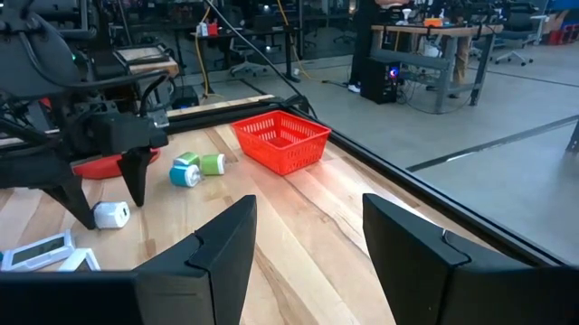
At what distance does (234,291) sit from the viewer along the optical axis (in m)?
0.08

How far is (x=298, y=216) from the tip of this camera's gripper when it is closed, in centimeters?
28.1

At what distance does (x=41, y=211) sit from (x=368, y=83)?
3.52 m

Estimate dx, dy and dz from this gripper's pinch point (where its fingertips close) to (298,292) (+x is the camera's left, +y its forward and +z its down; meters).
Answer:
(0.000, 0.174, 0.109)

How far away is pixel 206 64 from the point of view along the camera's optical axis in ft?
14.51

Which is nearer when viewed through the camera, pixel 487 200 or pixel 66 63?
pixel 66 63

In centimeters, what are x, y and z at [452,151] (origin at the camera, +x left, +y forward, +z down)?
(-132.5, 235.4, -7.1)

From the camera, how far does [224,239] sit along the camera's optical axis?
7.1cm

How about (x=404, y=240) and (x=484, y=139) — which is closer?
(x=404, y=240)

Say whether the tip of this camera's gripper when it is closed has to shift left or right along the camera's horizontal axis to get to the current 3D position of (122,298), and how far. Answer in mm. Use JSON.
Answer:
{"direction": "left", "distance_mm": 30}

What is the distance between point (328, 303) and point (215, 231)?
233 mm

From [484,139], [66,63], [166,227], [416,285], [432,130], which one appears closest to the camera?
[416,285]

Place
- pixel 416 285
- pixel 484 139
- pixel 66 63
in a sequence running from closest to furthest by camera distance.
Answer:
1. pixel 416 285
2. pixel 66 63
3. pixel 484 139

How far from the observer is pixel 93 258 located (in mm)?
302

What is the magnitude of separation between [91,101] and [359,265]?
350 mm

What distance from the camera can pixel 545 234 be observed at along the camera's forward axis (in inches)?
59.18

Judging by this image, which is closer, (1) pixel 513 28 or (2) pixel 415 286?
(2) pixel 415 286

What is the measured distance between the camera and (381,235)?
0.290 ft

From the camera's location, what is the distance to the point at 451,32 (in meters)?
2.90

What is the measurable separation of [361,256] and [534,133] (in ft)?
10.17

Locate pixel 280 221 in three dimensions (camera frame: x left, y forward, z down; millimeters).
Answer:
(9, 377, 79)

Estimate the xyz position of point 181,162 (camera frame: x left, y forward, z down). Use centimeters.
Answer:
(16.9, 46.8, 0.3)

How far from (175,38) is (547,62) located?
218.91 inches

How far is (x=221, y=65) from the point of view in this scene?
14.743 feet

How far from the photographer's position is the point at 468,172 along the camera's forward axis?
205.5cm

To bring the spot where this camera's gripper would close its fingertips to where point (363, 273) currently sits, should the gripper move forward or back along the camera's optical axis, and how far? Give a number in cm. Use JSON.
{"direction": "forward", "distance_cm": 19.0}

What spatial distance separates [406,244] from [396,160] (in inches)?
91.41
